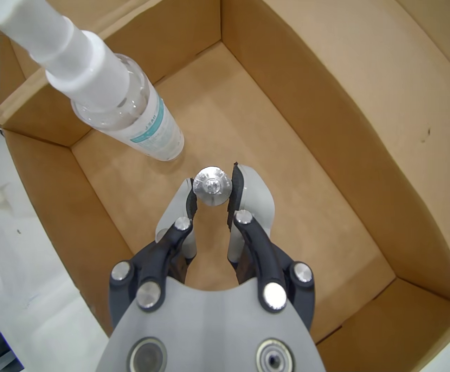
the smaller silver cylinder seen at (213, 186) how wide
2.6 cm

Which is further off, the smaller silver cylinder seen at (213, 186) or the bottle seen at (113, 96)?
the smaller silver cylinder

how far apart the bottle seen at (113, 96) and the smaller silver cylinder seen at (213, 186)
7.0 cm

